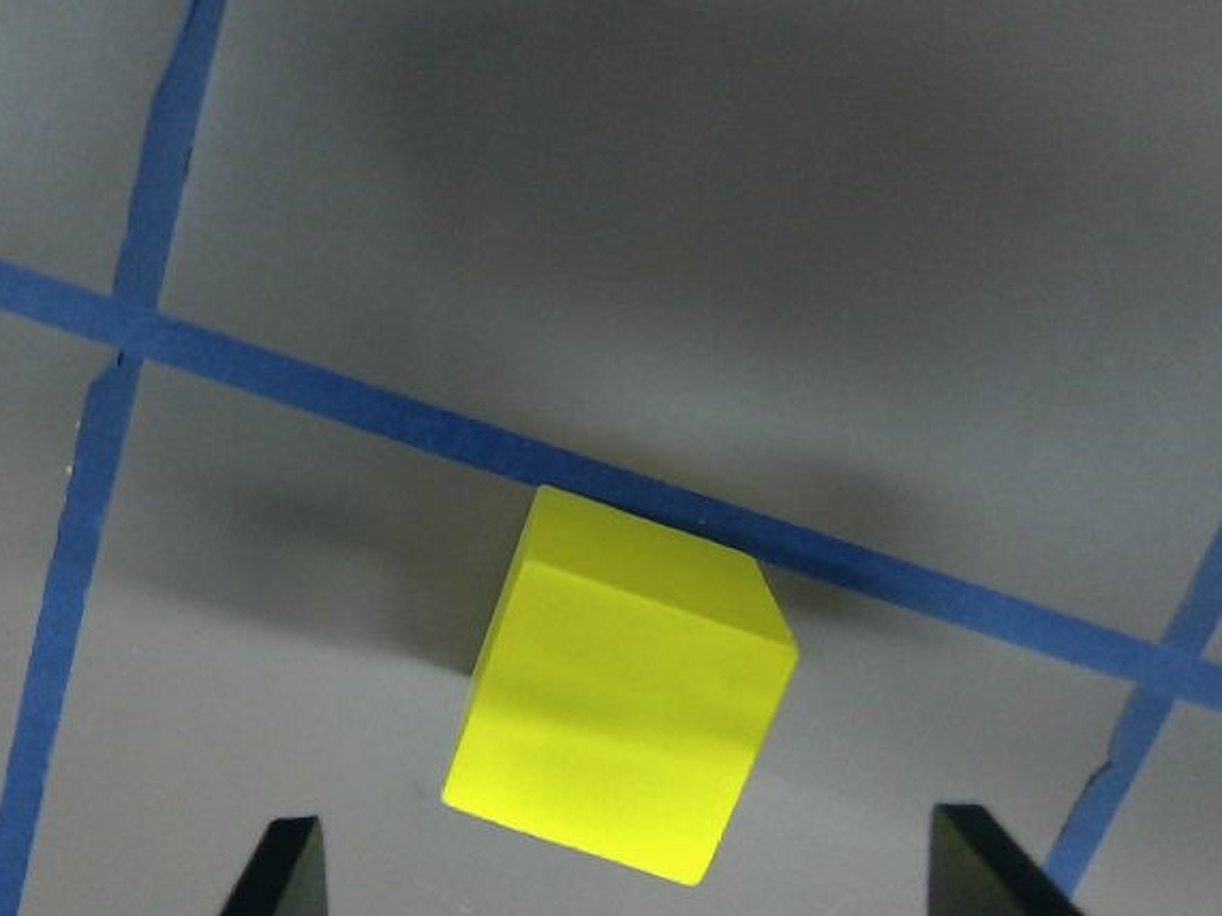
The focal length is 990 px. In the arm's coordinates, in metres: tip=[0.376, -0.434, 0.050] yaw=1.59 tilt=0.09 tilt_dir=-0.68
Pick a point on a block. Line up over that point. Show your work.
Block: pixel (638, 653)
Spot straight below the gripper: (619, 798)
Gap right in the image ≈ 0.003 m
Gap up in the image ≈ 0.026 m
Image right, in the arm's axes = (cos(yaw), sin(yaw)) = (cos(1.59), sin(1.59)) = (-0.019, 1.000)
Image up, in the arm's axes = (-sin(yaw), cos(yaw)) = (-1.000, -0.019)
Move = gap right × image right + gap up × image up = 0.003 × (-0.019, 1.000) + 0.026 × (-1.000, -0.019) = (-0.026, 0.003) m
New position = tip + move = (0.376, -0.434) + (-0.026, 0.003) = (0.350, -0.431) m
Distance to move = √((-0.026)² + 0.003²) = 0.026 m
Already lined up (within 0.02 m)? 0.026 ≥ 0.02, so no
